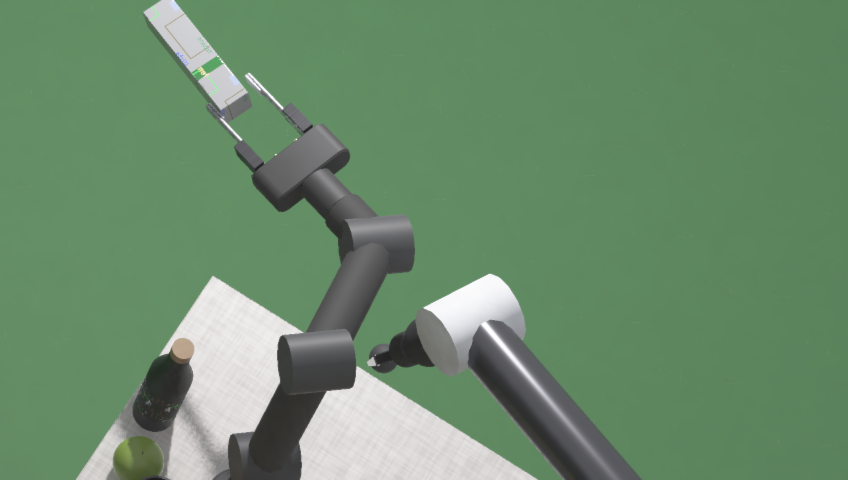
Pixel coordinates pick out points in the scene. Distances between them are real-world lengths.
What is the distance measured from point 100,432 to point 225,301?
912 mm

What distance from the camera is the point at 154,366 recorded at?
4.815m

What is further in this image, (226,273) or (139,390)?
(226,273)

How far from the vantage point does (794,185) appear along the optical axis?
6.389 metres

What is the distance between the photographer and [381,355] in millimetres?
4706

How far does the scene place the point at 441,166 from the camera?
6.238 m

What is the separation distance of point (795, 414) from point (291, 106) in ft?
5.743

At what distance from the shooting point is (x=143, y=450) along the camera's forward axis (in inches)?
190.75

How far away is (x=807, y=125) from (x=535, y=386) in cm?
209.6

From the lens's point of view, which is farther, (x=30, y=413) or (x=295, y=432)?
(x=30, y=413)

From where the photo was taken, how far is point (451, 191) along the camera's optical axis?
6223 mm

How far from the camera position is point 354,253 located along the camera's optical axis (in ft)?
15.014

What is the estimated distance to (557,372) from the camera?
6131 millimetres

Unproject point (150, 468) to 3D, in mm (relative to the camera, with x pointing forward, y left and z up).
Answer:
(4854, 367, -307)

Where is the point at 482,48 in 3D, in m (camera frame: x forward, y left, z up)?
(6.352, -0.103, 0.337)

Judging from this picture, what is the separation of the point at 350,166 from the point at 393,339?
1516 millimetres
